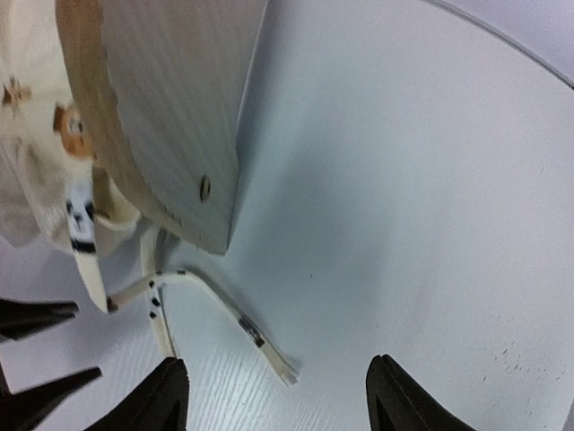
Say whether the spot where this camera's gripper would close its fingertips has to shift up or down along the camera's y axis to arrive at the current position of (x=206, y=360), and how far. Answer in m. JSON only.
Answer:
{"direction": "down", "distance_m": 0.060}

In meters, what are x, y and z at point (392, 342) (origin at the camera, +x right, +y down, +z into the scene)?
(0.090, 0.102, 0.224)

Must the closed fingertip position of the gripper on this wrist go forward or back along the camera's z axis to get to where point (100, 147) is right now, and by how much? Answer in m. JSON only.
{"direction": "back", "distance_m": 0.020}

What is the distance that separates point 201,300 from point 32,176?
154 millimetres

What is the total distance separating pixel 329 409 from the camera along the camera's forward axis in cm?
21.0

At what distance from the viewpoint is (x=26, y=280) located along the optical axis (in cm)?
22.3

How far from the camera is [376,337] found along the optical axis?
225 mm

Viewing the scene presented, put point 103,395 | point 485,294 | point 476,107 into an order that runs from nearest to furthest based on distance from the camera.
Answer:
point 103,395, point 485,294, point 476,107

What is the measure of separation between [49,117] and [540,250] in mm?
409

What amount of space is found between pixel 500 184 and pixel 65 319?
15.23 inches

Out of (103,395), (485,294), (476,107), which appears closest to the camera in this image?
(103,395)

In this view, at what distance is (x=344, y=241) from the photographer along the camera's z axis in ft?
0.798

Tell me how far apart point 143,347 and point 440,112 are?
35.5cm

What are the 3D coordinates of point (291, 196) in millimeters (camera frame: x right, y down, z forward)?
(9, -16, 251)

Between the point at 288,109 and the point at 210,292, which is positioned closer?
the point at 210,292

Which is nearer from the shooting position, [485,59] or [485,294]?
[485,294]

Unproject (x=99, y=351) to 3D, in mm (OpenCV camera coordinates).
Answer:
(-154, 115, 213)

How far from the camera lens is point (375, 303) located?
232 millimetres

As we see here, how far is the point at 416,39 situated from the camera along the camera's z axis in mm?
307

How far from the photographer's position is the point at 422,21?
1.038ft

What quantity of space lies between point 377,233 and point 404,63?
19.7 cm

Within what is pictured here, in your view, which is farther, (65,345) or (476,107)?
(476,107)

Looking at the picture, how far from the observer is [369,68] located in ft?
0.947

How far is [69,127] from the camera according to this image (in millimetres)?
100

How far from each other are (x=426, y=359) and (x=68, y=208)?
0.268 meters

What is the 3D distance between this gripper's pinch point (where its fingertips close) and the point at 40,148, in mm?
137

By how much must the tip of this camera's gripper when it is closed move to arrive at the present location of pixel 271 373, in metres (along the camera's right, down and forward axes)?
(-0.007, 0.069, 0.123)
